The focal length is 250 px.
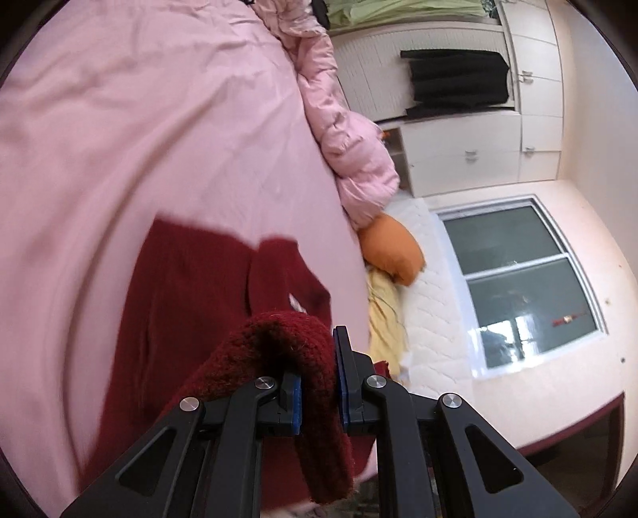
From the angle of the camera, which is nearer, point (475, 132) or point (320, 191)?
point (320, 191)

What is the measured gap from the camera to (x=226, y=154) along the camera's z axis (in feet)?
0.927

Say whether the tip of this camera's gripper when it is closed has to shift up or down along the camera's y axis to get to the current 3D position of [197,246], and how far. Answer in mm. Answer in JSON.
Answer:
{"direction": "up", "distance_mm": 58}

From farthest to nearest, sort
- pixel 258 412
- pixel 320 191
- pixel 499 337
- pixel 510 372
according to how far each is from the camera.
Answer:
1. pixel 499 337
2. pixel 510 372
3. pixel 320 191
4. pixel 258 412

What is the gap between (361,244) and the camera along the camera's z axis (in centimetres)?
111.6

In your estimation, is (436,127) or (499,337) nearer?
(499,337)

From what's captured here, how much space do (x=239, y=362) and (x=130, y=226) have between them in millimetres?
140

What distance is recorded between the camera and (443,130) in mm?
1365

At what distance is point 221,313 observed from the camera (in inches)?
8.57

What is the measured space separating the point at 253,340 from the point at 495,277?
1.658 metres

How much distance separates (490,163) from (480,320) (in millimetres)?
1246

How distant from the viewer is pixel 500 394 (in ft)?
2.843

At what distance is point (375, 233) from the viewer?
3.601 ft

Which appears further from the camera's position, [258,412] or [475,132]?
[475,132]

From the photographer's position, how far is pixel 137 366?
12.0cm

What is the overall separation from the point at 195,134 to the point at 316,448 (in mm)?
303

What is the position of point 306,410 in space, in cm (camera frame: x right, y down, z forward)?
(-0.4, 5.1, 8.0)

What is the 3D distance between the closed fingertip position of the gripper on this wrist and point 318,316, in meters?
0.320

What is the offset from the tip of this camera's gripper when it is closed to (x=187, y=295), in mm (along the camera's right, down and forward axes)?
(-108, -15, 51)

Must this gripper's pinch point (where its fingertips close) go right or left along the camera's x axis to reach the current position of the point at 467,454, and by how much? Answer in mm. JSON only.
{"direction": "right", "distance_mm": 38}

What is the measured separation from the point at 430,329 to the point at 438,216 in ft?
3.191

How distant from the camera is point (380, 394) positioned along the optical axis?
0.225 feet

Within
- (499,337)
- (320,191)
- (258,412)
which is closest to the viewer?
(258,412)

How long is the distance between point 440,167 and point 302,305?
1754 millimetres

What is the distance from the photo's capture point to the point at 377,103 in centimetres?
131.8

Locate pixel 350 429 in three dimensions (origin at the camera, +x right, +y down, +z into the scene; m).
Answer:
(0.010, 0.048, 0.062)

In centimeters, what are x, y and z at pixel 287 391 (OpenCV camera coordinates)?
(-1.0, 3.9, 7.2)
